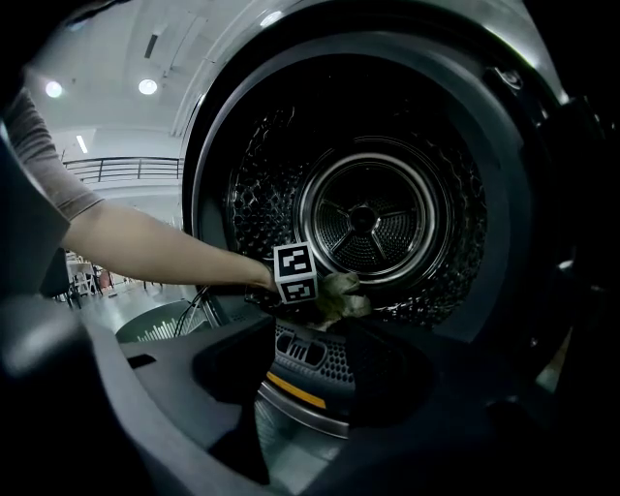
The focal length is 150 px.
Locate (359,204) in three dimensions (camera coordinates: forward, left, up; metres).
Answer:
(0.506, -0.188, 0.154)

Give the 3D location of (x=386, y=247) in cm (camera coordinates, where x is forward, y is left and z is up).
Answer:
(47.8, -27.3, -0.3)

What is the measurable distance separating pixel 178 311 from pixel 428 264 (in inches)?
36.26

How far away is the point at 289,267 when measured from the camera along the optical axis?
0.734 feet

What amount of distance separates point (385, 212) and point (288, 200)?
373mm

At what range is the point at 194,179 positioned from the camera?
203 millimetres

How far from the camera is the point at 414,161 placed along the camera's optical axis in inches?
14.16

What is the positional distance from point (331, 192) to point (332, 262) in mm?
288

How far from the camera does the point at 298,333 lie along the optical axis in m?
0.185

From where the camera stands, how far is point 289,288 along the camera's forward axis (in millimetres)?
220

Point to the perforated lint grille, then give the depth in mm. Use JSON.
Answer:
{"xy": [310, 354], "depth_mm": 155}

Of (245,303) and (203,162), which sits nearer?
(203,162)

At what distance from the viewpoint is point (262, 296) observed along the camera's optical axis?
0.928ft

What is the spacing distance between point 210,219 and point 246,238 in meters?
0.190

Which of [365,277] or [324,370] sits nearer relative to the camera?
[324,370]

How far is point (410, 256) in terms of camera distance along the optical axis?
0.427m

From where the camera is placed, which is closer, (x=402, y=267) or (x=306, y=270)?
(x=306, y=270)

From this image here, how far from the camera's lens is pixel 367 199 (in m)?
0.487
